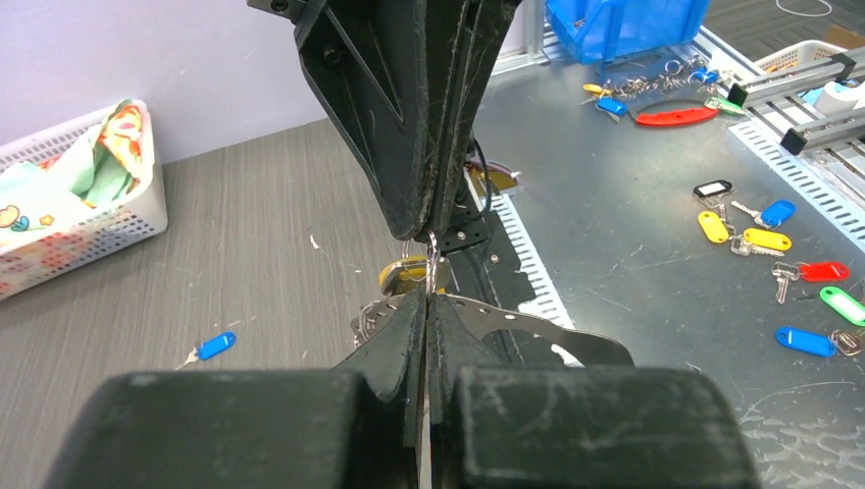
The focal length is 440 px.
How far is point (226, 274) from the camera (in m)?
0.61
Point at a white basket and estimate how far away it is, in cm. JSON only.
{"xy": [112, 226], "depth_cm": 61.5}
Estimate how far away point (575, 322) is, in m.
0.49
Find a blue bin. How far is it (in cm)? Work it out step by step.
Location: (625, 25)
Opposite edges: (555, 32), (697, 32)
Size in pixels = 697 - 555 = 142 px
Actual size: about 23.9 cm
Distance = focal length * actual size / size in pixels = 440 * 23.9 / 142 = 74.1 cm
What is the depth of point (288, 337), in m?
0.54
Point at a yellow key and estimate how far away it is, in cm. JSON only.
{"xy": [764, 238], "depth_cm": 51.2}
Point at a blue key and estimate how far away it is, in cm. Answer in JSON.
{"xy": [779, 211], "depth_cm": 53.1}
